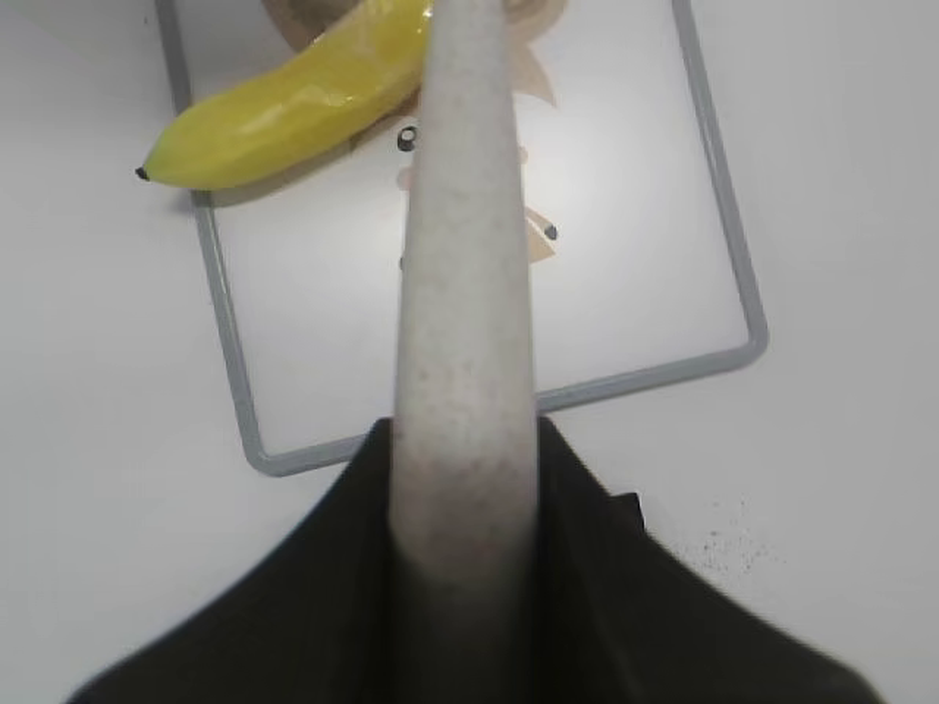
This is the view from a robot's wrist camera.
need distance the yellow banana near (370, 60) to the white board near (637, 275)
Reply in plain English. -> Estimated: 135 mm.
